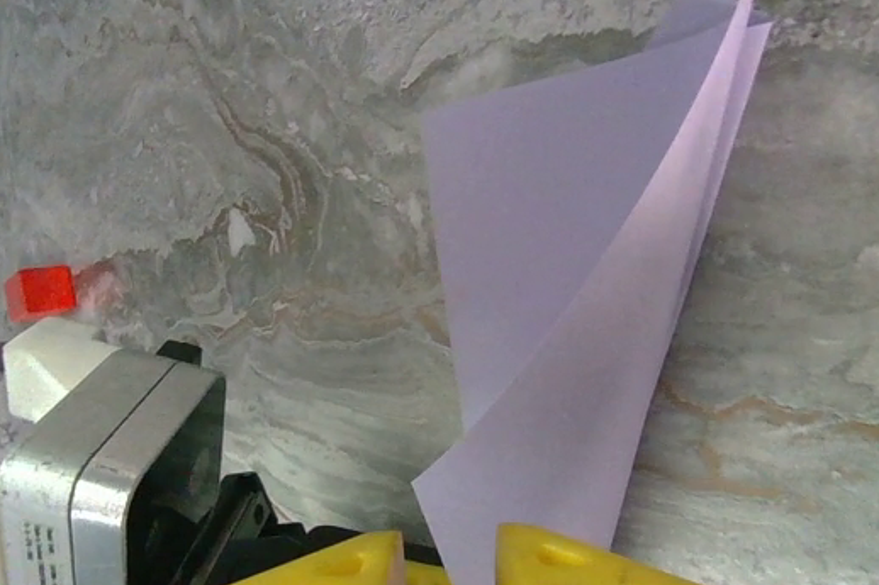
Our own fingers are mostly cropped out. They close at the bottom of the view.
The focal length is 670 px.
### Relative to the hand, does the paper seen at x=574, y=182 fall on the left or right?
Aligning the TCP with the paper requires a shift to the right.

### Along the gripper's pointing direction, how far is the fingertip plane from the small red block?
The axial distance from the jaws to the small red block is 327 mm.

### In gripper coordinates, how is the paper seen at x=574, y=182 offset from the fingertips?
The TCP reaches the paper seen at x=574, y=182 after a tool-frame translation of 27 mm right, 36 mm up and 70 mm forward.

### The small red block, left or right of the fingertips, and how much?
The left-right offset of the small red block with respect to the end effector is 265 mm left.

